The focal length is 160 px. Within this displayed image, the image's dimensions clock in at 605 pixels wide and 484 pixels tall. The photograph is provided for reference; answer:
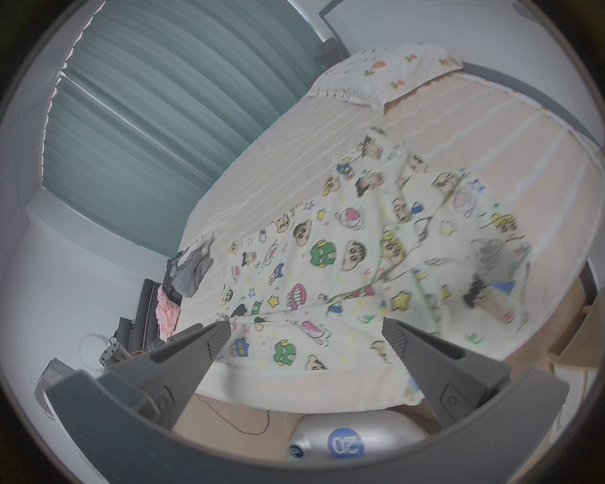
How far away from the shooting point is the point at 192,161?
1.285 m

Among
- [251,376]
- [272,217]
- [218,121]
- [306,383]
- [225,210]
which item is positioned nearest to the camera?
[306,383]

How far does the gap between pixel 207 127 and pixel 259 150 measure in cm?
76.6

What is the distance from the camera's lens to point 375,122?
34.8 centimetres

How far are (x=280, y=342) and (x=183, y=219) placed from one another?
2.078m

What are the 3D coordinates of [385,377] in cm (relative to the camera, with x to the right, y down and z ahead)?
(10.2, 16.6, 15.2)

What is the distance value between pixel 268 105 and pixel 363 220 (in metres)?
1.468

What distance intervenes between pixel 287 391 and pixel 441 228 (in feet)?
1.107

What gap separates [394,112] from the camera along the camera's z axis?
0.321m

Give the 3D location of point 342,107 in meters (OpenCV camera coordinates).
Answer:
(0.149, -0.501, 0.489)

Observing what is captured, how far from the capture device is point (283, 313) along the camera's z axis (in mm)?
268

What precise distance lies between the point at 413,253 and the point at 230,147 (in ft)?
5.357

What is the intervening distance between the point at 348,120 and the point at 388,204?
0.373m

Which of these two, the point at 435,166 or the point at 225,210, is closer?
the point at 435,166

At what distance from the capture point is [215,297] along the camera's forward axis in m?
0.467

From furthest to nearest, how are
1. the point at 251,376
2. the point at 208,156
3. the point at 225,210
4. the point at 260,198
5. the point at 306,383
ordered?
the point at 208,156 → the point at 225,210 → the point at 260,198 → the point at 251,376 → the point at 306,383

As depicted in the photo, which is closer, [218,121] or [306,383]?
[306,383]

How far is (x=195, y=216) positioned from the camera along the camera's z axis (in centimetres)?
122.9

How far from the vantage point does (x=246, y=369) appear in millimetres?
274

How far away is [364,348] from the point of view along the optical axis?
0.585ft

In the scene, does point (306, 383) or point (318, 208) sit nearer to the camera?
point (306, 383)

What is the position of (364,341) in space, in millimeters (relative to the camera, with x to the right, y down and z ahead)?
(80, 127, 183)

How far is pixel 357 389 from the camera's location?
0.163 m
